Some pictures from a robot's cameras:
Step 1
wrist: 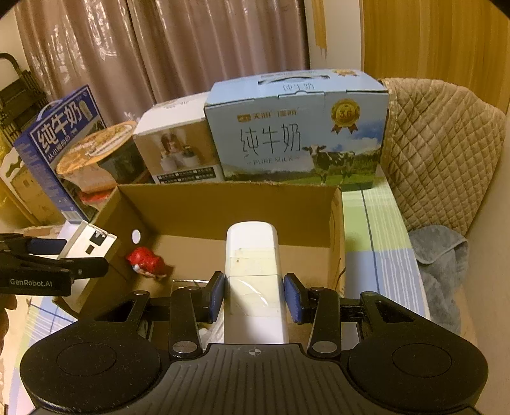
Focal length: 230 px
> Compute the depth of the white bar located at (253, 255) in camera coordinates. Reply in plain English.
From the viewpoint of this photo, the white bar located at (253, 255) is 0.151 m away.
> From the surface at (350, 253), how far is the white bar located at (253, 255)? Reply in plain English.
The real-world distance between the surface at (350, 253) and the white bar located at (253, 255) is approximately 0.248 m.
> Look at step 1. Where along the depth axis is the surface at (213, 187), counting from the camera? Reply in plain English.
The range from the camera to the surface at (213, 187) is 0.301 m.
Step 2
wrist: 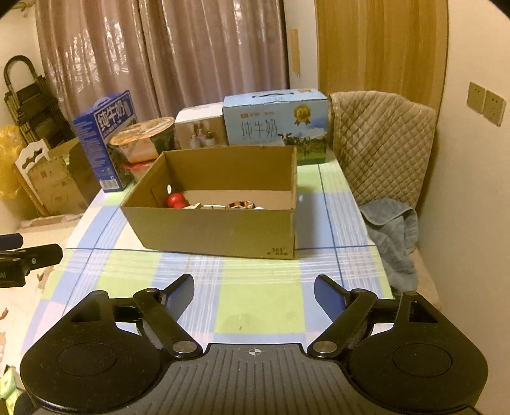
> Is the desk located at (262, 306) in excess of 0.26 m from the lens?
Yes.
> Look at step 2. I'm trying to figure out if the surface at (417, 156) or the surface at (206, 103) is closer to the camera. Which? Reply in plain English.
For the surface at (417, 156) versus the surface at (206, 103), closer to the camera is the surface at (417, 156).
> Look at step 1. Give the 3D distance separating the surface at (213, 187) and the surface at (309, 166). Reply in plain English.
The distance from the surface at (213, 187) to the surface at (309, 166) is 0.172 m.
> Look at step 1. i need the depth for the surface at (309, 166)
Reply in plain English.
The distance from the camera to the surface at (309, 166) is 0.383 m.
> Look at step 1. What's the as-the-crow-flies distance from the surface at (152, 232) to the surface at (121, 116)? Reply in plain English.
The estimated distance from the surface at (121, 116) to the surface at (152, 232) is 1.319 m.
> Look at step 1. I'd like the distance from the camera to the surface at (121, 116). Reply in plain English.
The distance from the camera to the surface at (121, 116) is 1.296 m.
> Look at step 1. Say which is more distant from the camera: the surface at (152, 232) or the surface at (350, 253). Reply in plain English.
Between the surface at (152, 232) and the surface at (350, 253), the greater distance from the camera belongs to the surface at (152, 232).
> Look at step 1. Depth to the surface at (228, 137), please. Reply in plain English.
The surface at (228, 137) appears at a camera distance of 0.340 m.
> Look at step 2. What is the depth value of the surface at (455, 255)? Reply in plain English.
Seen from the camera, the surface at (455, 255) lies at a depth of 0.646 m.
